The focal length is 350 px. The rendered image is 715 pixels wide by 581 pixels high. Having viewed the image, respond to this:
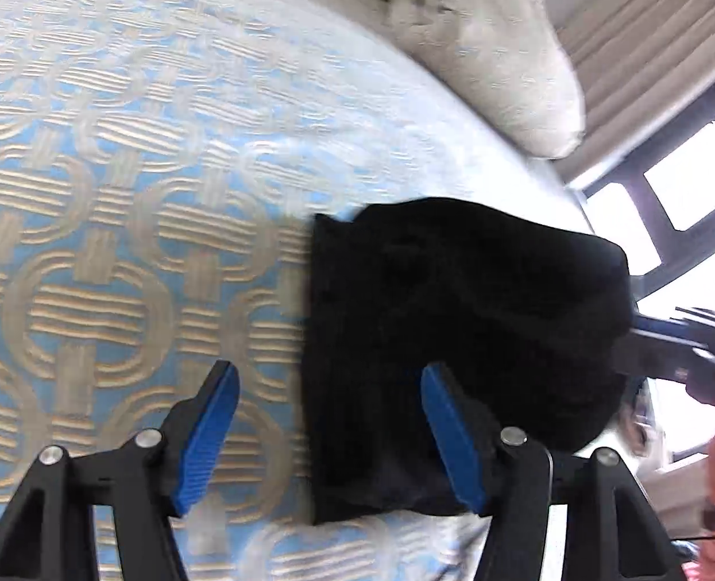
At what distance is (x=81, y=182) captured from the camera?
144 millimetres

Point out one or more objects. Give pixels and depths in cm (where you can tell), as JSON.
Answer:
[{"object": "pants", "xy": [436, 330]}, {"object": "window", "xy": [690, 216]}, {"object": "pillow", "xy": [506, 54], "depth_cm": 63.9}]

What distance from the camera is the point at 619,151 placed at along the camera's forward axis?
1.402 meters

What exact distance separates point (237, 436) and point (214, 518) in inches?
1.64

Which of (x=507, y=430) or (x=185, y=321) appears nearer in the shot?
(x=507, y=430)

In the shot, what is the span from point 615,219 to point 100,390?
2211 mm

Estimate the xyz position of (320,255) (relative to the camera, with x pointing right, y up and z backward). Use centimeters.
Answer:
(-2.3, 2.1, -21.6)

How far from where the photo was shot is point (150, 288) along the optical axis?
0.494 ft

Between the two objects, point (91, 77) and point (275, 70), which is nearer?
point (91, 77)

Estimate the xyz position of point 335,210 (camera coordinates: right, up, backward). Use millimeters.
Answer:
(-16, 59, -258)

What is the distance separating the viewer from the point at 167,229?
16.9cm

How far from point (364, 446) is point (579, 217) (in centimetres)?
121.0

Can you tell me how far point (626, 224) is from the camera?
1.549 m

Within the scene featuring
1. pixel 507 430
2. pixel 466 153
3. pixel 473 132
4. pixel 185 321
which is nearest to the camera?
pixel 507 430

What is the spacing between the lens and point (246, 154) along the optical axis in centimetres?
22.9

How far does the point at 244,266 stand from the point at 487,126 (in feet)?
2.658

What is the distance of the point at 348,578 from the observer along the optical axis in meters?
0.140

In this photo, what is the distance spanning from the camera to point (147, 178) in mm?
172
